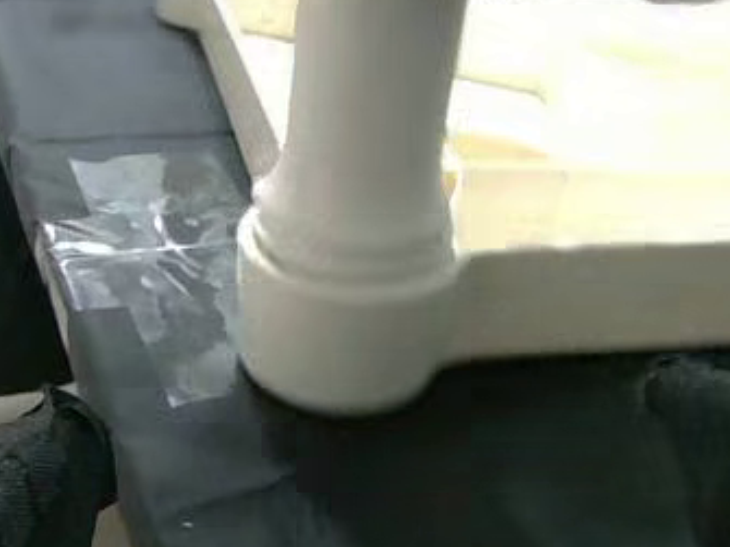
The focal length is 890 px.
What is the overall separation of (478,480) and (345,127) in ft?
0.289

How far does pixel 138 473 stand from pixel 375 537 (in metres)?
0.056

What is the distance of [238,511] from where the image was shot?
0.625 feet

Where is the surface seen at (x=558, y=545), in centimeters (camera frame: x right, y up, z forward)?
(4.3, -6.1, 19.4)

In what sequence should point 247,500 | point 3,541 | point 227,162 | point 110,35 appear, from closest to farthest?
point 3,541 < point 247,500 < point 227,162 < point 110,35

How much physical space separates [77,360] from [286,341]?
0.205ft

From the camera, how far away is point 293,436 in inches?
8.41

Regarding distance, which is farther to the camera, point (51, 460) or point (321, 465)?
point (321, 465)

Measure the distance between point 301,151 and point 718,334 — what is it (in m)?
0.138

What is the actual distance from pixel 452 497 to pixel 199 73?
0.301 m

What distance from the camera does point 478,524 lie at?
0.646ft

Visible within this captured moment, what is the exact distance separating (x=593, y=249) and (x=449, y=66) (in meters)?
0.065

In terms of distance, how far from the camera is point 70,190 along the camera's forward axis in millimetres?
313

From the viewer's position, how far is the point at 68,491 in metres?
0.088

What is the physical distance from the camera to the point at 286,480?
200 mm

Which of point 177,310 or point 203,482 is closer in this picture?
point 203,482

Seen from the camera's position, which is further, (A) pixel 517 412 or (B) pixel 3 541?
(A) pixel 517 412

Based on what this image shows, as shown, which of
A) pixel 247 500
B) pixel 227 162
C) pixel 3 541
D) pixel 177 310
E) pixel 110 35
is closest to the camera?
pixel 3 541

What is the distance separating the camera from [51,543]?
82 mm

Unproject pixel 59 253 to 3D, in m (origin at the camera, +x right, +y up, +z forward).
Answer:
(-0.095, 0.006, 0.275)

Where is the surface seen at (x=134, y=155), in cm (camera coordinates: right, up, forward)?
(-9.0, 4.5, 34.6)

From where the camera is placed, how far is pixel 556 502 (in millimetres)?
207

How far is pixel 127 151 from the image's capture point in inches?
13.76
